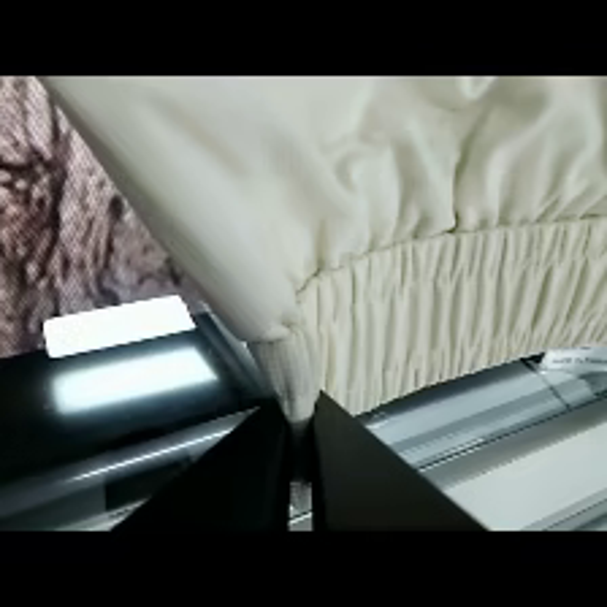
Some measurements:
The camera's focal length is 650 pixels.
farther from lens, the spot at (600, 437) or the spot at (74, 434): spot at (600, 437)
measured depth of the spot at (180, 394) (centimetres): 21.7
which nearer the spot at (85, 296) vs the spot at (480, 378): spot at (85, 296)
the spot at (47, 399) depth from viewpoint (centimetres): 19.6
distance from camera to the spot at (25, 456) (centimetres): 20.2
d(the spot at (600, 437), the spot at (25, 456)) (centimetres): 28.8
